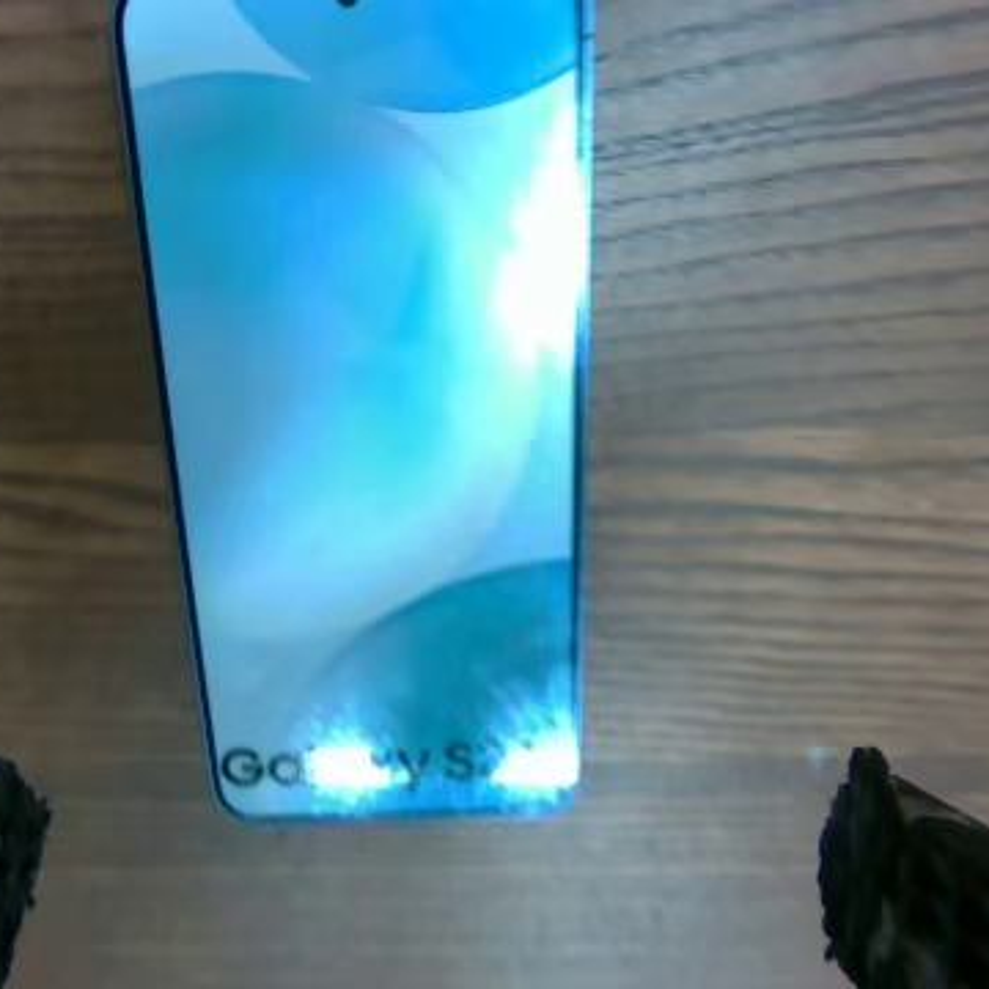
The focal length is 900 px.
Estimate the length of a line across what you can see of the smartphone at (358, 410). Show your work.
True size: about 7.5 cm
Endpoints: (166, 410), (581, 410)
Size in pixels = 581 - 166 = 415 px
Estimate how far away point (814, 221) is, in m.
0.160
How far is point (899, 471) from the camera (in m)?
0.175
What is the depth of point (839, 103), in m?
0.154
